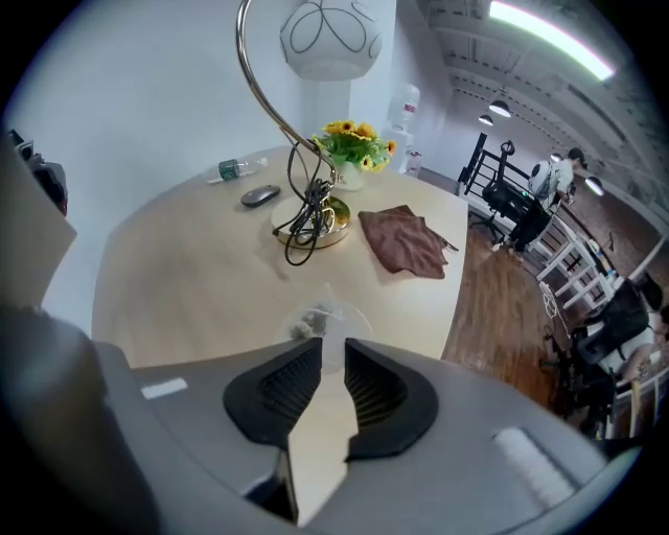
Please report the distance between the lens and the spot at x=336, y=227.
0.262 meters.

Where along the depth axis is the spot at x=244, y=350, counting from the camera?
0.152 meters.

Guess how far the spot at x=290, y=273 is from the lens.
0.224 meters.

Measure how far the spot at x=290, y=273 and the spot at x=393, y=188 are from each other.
0.394 meters.

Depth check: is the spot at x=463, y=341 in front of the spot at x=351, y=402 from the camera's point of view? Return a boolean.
False

